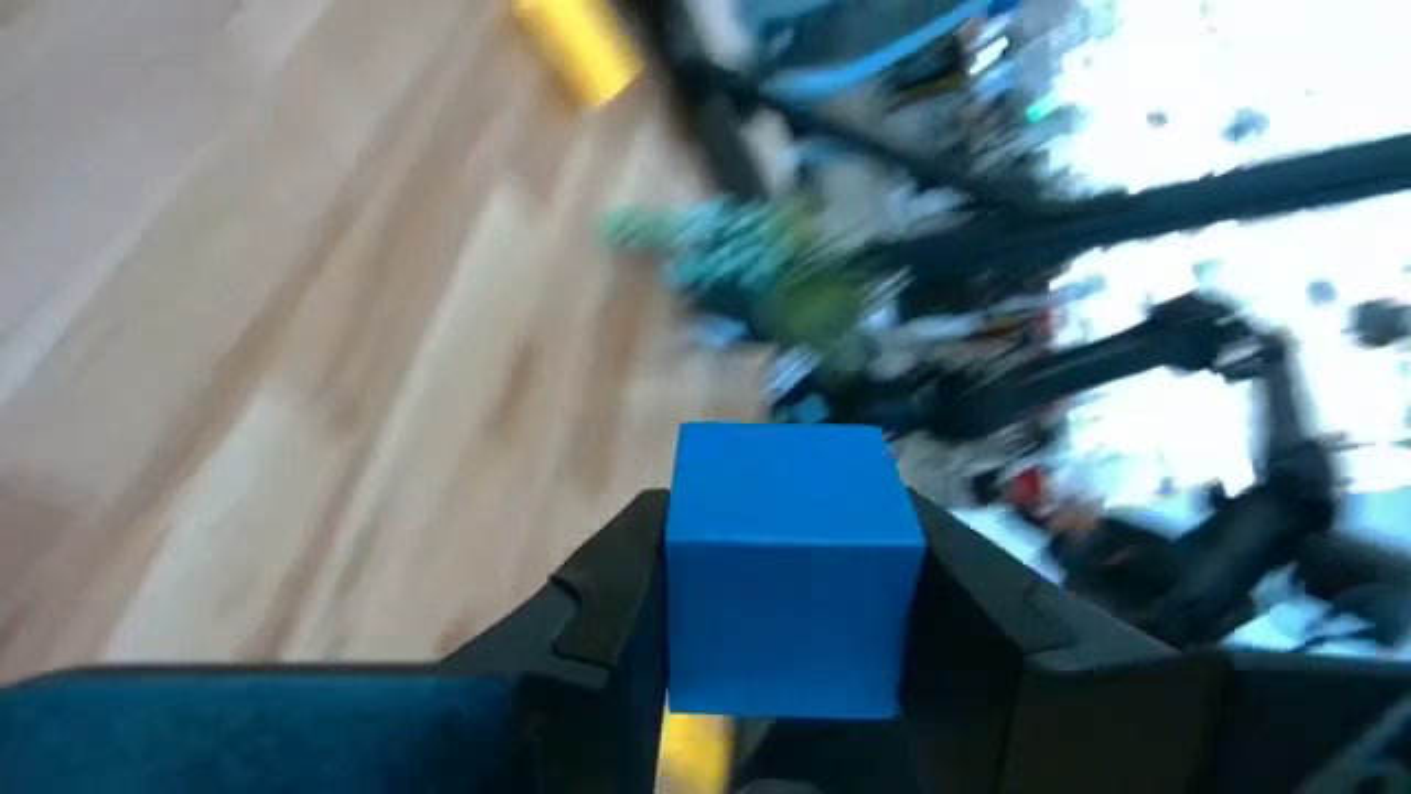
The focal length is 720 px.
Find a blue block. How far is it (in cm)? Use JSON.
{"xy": [796, 543], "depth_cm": 8.6}
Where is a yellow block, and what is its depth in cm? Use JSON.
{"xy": [600, 69], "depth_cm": 37.7}
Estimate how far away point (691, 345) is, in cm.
47.9
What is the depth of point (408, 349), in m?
0.262
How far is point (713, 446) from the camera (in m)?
0.106
